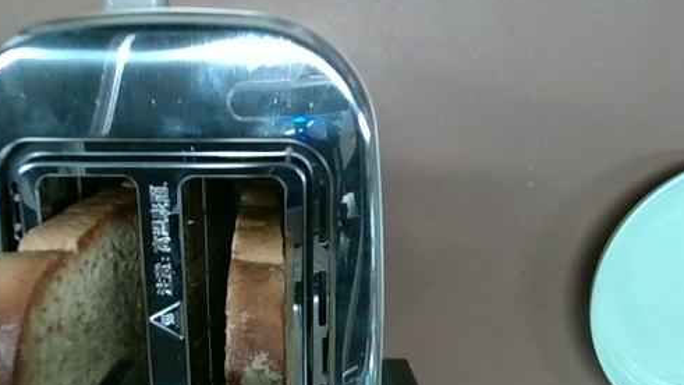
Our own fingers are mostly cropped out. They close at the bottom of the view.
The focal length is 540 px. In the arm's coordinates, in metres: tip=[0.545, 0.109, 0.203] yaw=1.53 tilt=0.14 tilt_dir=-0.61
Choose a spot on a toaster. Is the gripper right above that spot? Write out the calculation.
Toaster: at (173, 101)
Where the gripper would land: (261, 380)
Error right in the image ≈ -0.031 m
Error up in the image ≈ 0.083 m
Image right, in the arm's axes = (cos(yaw), sin(yaw)) = (cos(1.53), sin(1.53)) = (0.041, 0.999)
Image up, in the arm's axes = (-sin(yaw), cos(yaw)) = (-0.999, 0.041)
Move = error right · image right + error up · image up = -0.031 · (0.041, 0.999) + 0.083 · (-0.999, 0.041) = (-0.084, -0.028) m
New position = tip + move = (0.545, 0.109) + (-0.084, -0.028) = (0.461, 0.081) m
Length of the move = √((-0.084)² + (-0.028)²) = 0.089 m
Lined up (within 0.02 m)? 0.089 ≥ 0.02, so no
